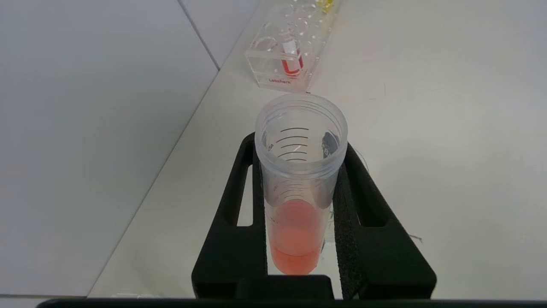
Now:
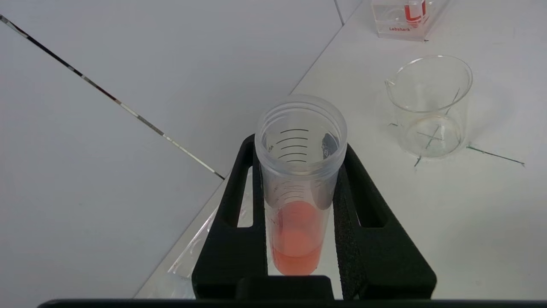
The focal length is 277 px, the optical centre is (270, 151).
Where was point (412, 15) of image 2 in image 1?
[290, 69]
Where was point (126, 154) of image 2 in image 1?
out of view
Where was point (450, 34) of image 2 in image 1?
[329, 85]
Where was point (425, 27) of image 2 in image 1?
[305, 80]
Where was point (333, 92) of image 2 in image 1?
[217, 155]
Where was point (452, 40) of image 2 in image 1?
[332, 93]
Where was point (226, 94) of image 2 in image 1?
[63, 190]
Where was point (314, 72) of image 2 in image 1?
[192, 129]
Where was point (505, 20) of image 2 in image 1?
[374, 73]
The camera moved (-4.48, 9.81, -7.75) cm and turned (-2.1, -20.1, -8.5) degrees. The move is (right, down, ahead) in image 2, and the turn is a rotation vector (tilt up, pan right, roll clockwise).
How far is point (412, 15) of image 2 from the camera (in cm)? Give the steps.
Same point in image 1: (290, 69)
Lens distortion: small
With the camera's turn undone = (290, 69) rotated by (2.1, 20.1, 8.5) degrees = (410, 61)
Shift in y = 61 − 15 = 46 px
Pixels from centre = 61 − 151 = -90 px
Depth = (focal length × move down − pixels from centre × move ahead) / shift = (277 × 9.81 − (-90) × (-7.75)) / 46 = (2717.37 − 697.5) / 46 = 2019.87 / 46 = 43.9 cm
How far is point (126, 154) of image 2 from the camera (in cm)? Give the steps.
Same point in image 1: out of view, so can't triangulate
Depth by eye ≈ 37.9 cm
